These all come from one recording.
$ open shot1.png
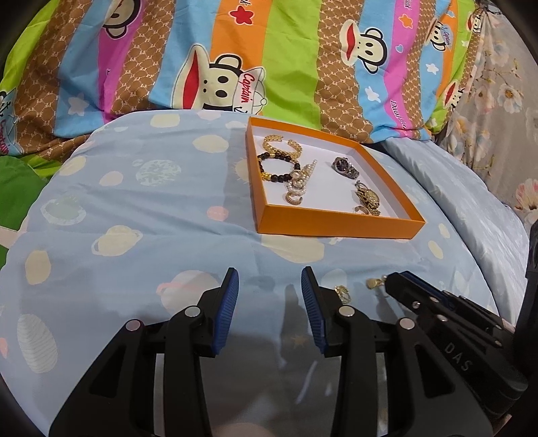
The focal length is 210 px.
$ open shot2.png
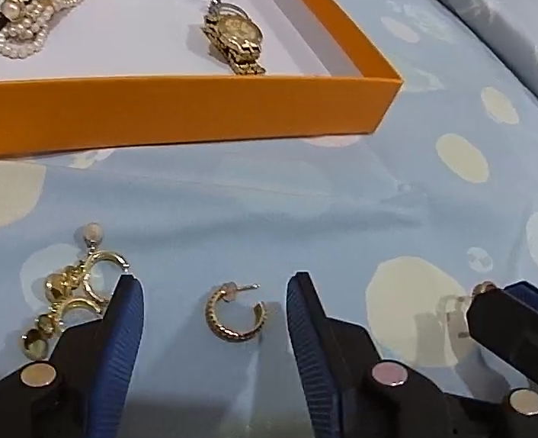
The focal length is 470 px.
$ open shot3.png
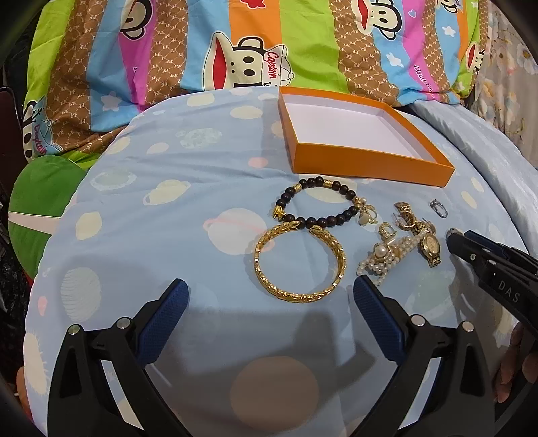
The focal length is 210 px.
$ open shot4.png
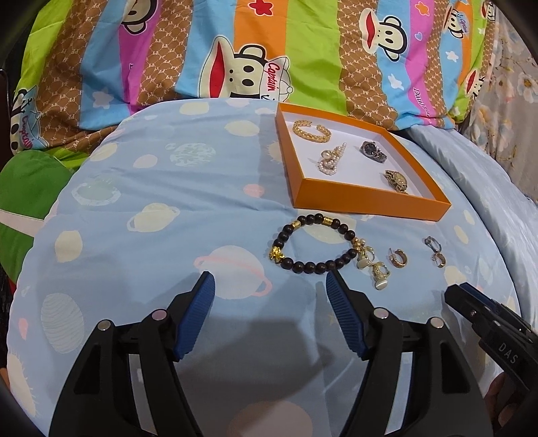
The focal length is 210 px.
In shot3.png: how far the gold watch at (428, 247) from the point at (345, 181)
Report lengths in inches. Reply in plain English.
Straight-line distance, the gold watch at (428, 247) to the point at (345, 181): 3.9 inches.

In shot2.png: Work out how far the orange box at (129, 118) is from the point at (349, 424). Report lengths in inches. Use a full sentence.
In the real scene, the orange box at (129, 118) and the point at (349, 424) are separated by 4.7 inches, point to point.

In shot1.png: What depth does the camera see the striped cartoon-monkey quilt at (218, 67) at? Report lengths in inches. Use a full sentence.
The image puts the striped cartoon-monkey quilt at (218, 67) at a depth of 14.0 inches.

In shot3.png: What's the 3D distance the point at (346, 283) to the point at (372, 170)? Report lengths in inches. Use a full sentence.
Measured point to point, the point at (346, 283) and the point at (372, 170) are 4.6 inches apart.

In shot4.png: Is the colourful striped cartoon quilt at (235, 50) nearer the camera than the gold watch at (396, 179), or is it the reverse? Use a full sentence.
Between the gold watch at (396, 179) and the colourful striped cartoon quilt at (235, 50), the nearer to the camera turns out to be the gold watch.

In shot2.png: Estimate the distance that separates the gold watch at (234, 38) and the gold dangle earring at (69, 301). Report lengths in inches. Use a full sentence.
The segment joining the gold watch at (234, 38) and the gold dangle earring at (69, 301) has a length of 5.5 inches.

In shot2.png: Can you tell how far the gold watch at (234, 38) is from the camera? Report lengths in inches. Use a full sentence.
The z-distance from the camera to the gold watch at (234, 38) is 8.1 inches.

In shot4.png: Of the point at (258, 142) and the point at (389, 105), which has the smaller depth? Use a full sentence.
Out of the point at (258, 142) and the point at (389, 105), closest to the camera is the point at (258, 142).

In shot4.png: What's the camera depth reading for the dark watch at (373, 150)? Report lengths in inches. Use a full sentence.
Looking through the camera, the dark watch at (373, 150) is about 10.7 inches away.

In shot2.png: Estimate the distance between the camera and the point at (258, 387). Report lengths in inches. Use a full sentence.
Looking through the camera, the point at (258, 387) is about 5.1 inches away.

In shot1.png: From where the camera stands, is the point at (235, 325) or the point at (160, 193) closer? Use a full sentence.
Between the point at (235, 325) and the point at (160, 193), the one that comes first in depth is the point at (235, 325).

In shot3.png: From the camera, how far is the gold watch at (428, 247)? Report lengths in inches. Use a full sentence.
The estimated depth of the gold watch at (428, 247) from the camera is 5.2 inches.

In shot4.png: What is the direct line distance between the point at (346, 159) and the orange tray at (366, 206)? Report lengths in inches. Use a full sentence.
The distance from the point at (346, 159) to the orange tray at (366, 206) is 4.2 inches.

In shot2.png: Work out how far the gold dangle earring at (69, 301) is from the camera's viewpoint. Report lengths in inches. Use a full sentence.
In camera coordinates, the gold dangle earring at (69, 301) has a depth of 4.9 inches.

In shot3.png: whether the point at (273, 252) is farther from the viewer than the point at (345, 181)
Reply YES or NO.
NO

